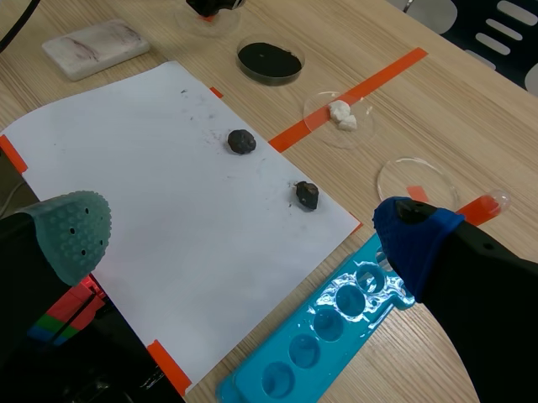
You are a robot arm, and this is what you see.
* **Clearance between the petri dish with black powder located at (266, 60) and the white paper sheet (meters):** 0.055 metres
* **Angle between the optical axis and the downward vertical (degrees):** 30 deg
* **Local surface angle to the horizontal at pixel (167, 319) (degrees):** 0 deg
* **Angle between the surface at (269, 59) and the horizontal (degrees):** 1 deg
